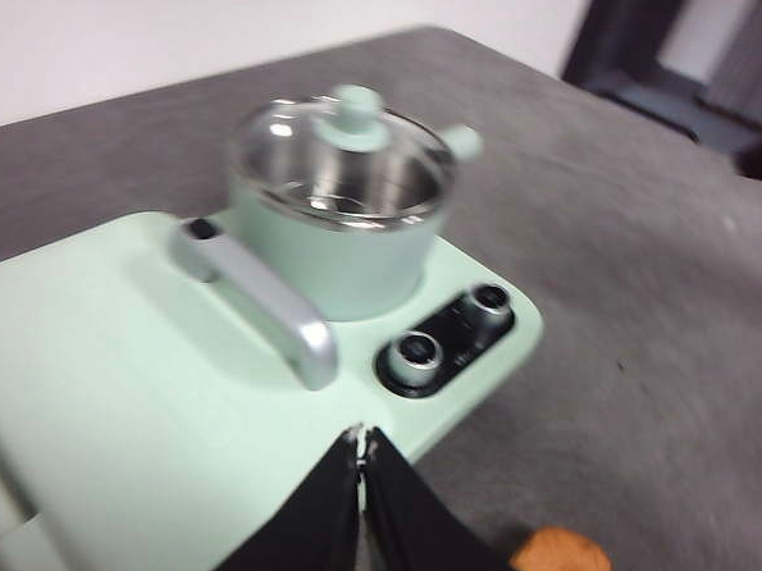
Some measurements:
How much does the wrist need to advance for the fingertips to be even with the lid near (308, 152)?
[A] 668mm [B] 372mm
[B]
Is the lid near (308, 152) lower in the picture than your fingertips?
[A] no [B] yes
[A]
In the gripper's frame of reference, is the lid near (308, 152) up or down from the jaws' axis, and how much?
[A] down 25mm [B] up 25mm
[B]
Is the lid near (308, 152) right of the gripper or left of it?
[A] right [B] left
[B]
